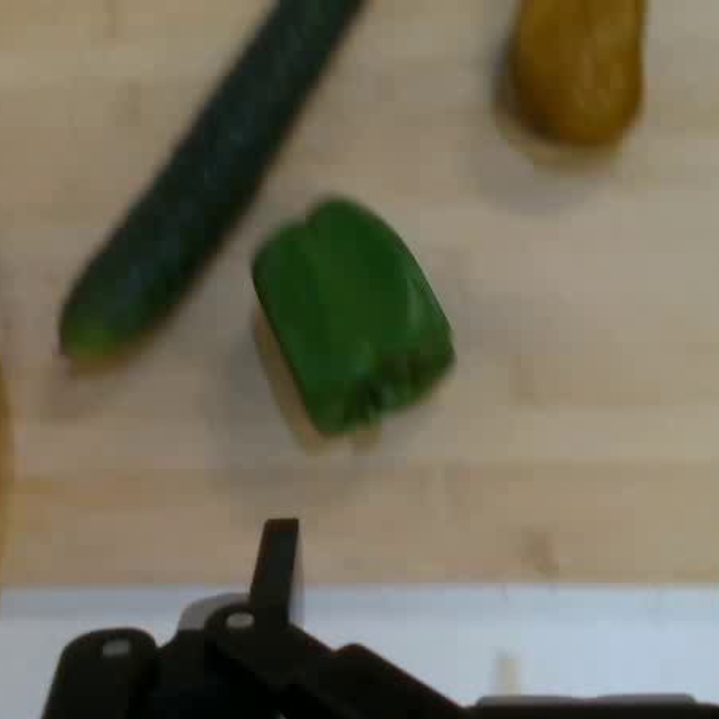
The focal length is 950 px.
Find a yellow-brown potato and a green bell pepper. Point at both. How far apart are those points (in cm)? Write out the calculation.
Yellow-brown potato: at (575, 54), depth ≈ 38.1 cm
Green bell pepper: at (360, 325), depth ≈ 35.6 cm
Gap across the image ≈ 13.8 cm
Depth gap = 38.1 - 35.6 = 2.5 cm
Total distance = √(gap across the image² + depth gap²) = √(13.8² + 2.5²) = 14.0 cm
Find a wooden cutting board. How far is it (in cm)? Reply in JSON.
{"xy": [639, 296], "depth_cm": 41.0}
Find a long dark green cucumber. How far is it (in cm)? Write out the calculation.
Pixel: (170, 233)
Edges: (175, 148), (247, 200)
Span in the image = √((247 - 175)² + (200 - 148)²) = 89 px
Physical span ≈ 3.7 cm
Depth = focal length · physical span / span in the image = 950 · 3.7 / 89 = 39.5 cm
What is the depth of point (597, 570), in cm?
38.3
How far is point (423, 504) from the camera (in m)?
0.398
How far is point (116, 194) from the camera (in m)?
0.457
